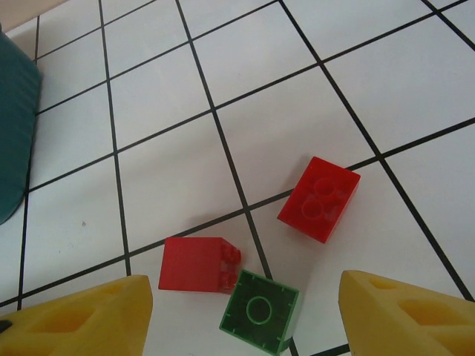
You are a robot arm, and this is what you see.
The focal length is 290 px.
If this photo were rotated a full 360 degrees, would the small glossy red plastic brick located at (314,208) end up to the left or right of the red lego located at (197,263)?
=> right
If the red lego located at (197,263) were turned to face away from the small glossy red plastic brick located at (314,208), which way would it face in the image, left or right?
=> left
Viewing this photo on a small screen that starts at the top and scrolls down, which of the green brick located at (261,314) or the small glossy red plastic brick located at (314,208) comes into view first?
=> the small glossy red plastic brick
